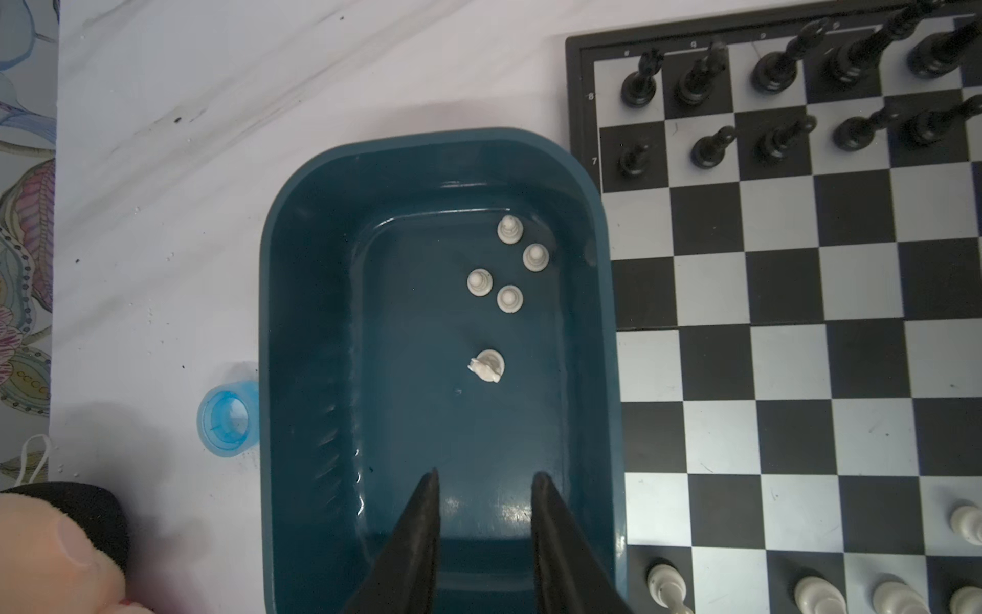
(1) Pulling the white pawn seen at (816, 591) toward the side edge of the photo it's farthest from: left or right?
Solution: left
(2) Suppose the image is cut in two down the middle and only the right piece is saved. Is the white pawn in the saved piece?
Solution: yes
